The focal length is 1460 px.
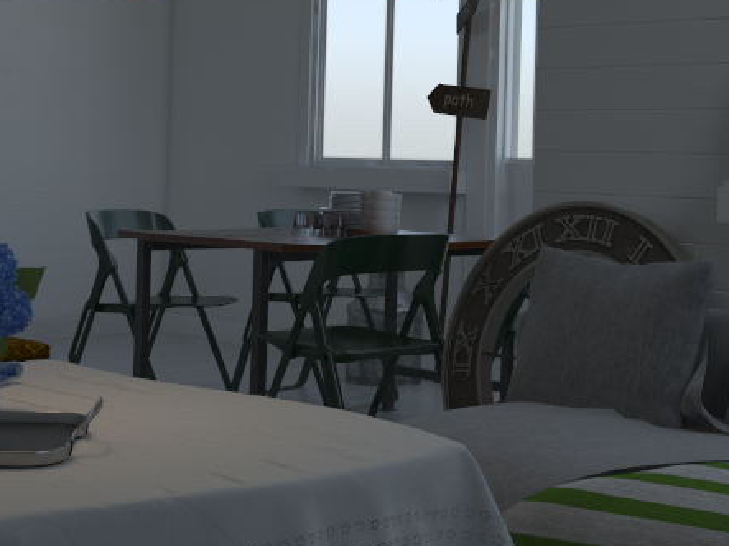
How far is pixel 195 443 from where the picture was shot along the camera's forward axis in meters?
2.74

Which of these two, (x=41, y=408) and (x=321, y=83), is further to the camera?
(x=321, y=83)

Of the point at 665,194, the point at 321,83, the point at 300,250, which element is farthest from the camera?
the point at 321,83

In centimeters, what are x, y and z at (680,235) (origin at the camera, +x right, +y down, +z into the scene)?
(105, -12, 485)

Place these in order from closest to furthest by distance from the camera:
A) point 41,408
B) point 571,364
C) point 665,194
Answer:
1. point 41,408
2. point 571,364
3. point 665,194

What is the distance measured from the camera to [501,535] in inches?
110

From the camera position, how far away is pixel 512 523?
11.6 feet

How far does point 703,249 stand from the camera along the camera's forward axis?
4.79m

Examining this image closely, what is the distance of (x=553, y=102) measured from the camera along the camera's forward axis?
5.20 metres

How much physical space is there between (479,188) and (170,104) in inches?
119

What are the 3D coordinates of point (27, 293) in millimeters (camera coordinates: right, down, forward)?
(-659, 39, 2868)

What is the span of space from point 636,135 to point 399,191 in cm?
387

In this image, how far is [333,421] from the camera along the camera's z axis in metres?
2.99

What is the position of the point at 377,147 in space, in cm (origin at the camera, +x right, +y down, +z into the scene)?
(8, -80, 919)

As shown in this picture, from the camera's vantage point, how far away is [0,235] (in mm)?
9710

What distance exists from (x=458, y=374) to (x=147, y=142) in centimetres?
562

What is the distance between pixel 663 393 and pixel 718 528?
0.94 metres

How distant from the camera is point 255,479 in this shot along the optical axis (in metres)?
2.47

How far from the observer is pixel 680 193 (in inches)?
191

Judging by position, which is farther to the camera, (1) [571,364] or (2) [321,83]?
(2) [321,83]

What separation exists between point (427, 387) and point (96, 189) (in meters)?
3.18

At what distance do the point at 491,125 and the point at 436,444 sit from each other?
5794 mm

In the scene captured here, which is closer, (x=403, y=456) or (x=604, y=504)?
(x=403, y=456)
